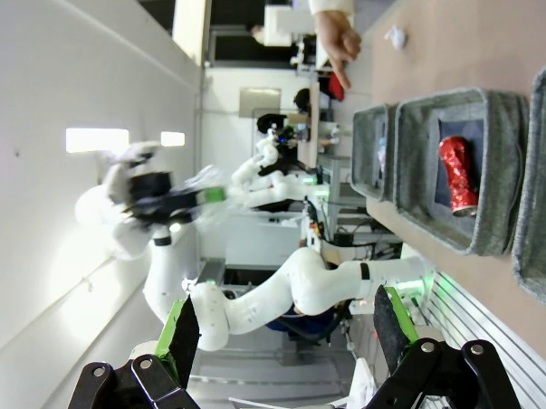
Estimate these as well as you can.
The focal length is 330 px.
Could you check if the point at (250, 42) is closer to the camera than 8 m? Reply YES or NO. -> YES
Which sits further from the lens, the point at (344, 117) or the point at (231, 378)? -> point at (344, 117)
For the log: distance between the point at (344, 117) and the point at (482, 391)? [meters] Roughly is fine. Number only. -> 5.1
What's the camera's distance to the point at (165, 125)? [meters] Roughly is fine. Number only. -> 4.0
